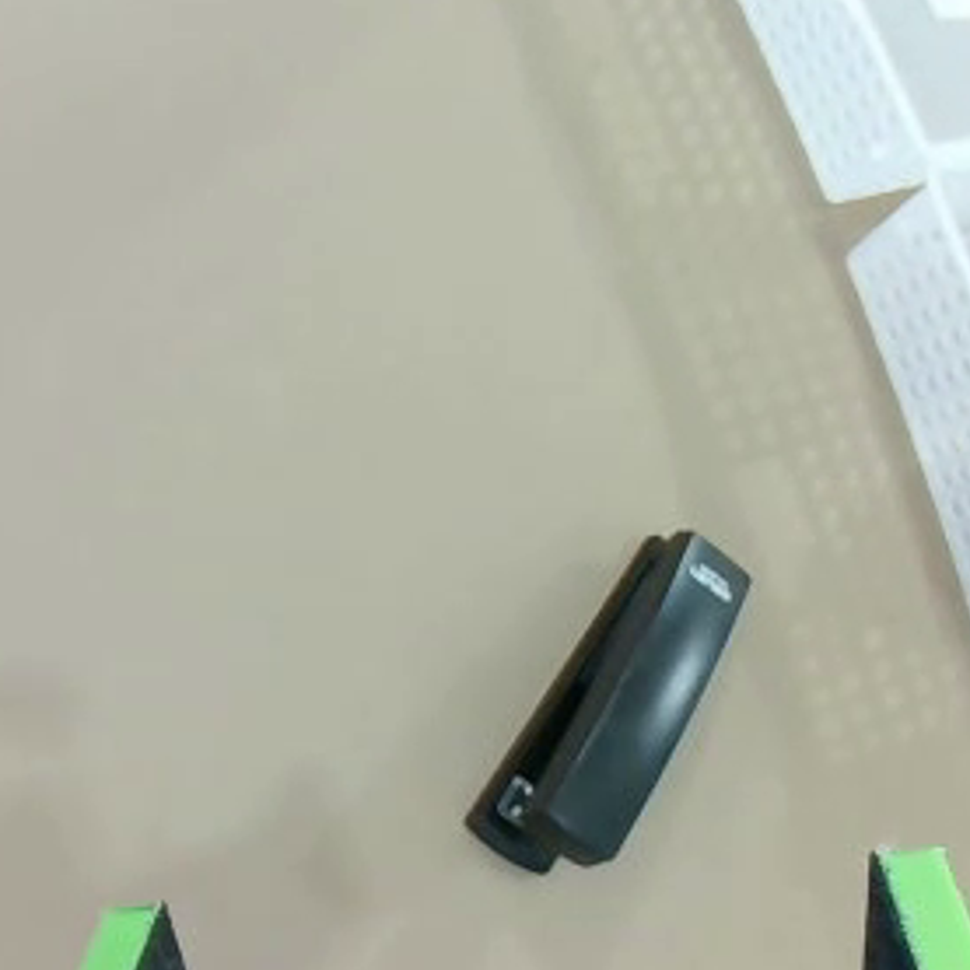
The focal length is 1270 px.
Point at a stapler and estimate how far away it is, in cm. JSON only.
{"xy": [614, 705], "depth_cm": 37.7}
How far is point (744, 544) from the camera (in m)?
0.446
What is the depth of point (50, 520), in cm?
38.8
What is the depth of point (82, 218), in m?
0.402
